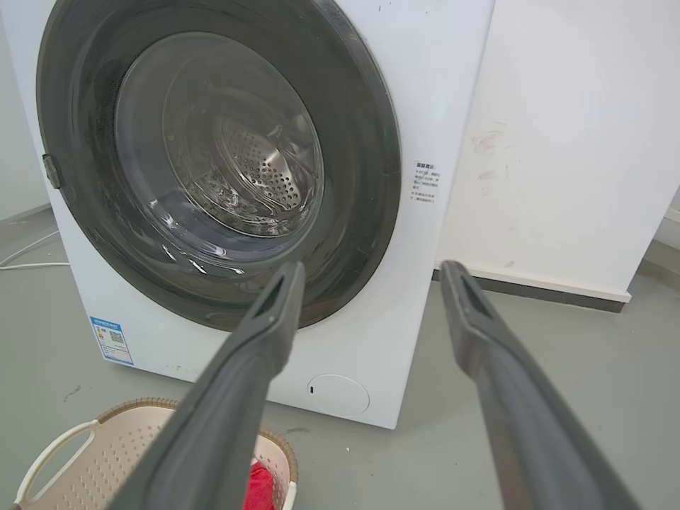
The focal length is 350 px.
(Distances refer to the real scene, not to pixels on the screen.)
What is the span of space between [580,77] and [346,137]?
758 millimetres

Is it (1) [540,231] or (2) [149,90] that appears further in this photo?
(1) [540,231]

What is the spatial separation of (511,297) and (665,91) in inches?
26.15

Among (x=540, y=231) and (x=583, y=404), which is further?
(x=540, y=231)

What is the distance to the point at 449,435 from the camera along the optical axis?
0.672 metres

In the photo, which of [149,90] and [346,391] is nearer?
[149,90]

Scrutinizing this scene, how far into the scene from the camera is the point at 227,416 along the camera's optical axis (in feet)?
0.227

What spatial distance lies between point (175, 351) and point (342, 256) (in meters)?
0.429

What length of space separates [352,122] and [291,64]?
0.088m

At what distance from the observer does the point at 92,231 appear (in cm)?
53.7

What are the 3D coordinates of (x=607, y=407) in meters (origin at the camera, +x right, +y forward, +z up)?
(0.596, 0.731, -0.343)

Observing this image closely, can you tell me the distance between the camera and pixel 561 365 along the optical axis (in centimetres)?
83.9

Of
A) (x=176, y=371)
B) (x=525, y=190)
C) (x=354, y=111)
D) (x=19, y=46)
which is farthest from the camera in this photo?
(x=525, y=190)

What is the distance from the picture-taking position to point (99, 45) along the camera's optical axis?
418 mm

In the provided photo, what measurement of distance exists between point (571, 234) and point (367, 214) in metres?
0.840

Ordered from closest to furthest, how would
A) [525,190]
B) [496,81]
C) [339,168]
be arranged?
[339,168]
[496,81]
[525,190]

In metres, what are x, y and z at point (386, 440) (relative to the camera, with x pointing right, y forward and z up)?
(0.087, 0.657, -0.352)

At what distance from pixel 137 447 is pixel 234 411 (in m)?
0.622

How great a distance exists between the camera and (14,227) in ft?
4.032

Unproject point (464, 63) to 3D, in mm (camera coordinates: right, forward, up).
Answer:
(126, 346, 196)

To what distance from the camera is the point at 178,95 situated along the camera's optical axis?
49.0 cm

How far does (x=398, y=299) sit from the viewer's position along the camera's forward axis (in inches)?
19.71

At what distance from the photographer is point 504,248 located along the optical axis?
1.030 m
